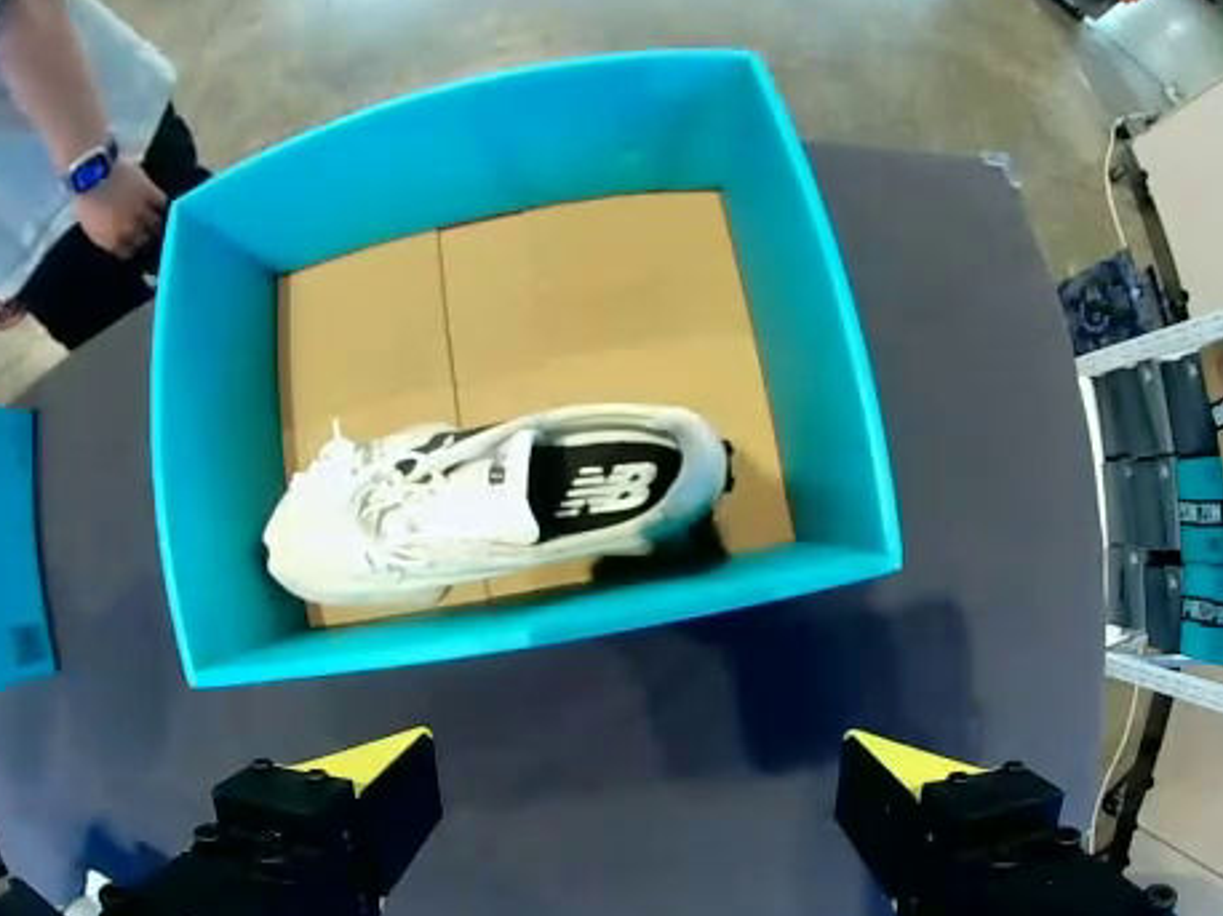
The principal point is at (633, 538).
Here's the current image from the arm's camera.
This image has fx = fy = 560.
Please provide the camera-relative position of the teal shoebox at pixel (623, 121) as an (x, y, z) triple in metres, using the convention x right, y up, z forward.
(-0.011, 0.254, 0.276)
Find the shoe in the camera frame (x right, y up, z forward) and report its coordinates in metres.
(-0.118, 0.012, 0.271)
